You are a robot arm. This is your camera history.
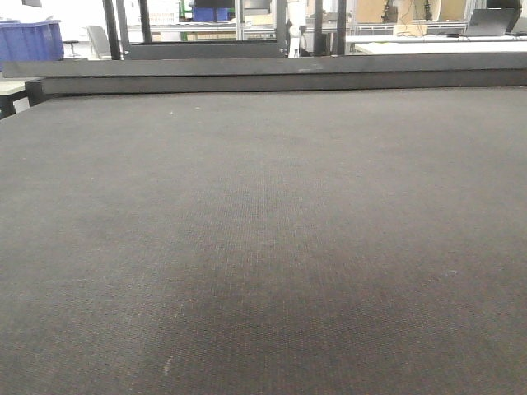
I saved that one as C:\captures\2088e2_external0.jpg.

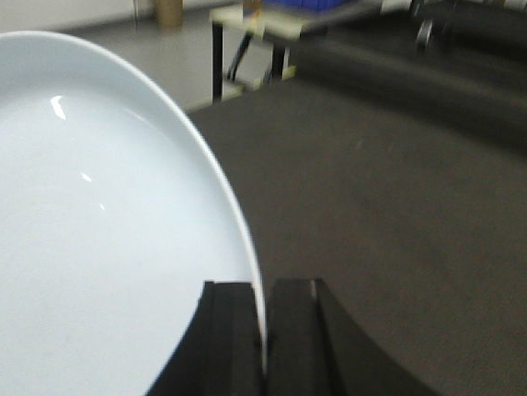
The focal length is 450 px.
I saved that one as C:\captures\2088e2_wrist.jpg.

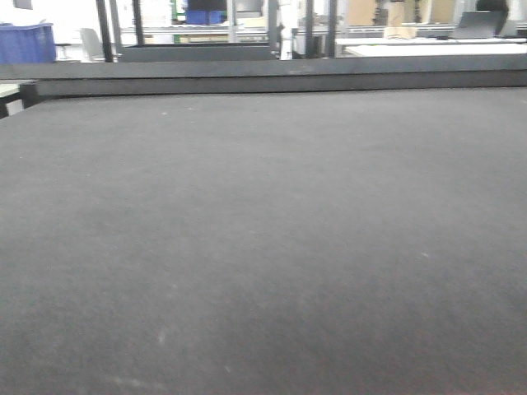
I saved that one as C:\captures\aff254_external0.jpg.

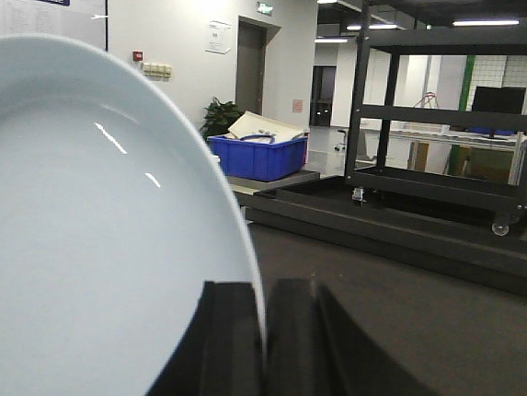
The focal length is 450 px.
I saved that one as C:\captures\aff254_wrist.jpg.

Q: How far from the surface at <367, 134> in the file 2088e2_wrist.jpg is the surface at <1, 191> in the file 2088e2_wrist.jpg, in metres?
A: About 0.779 m.
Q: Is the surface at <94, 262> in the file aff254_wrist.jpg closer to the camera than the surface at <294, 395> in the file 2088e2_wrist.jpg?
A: No.
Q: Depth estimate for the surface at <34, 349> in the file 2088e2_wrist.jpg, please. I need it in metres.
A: About 0.166 m.
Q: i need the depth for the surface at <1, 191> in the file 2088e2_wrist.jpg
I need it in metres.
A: About 0.173 m.
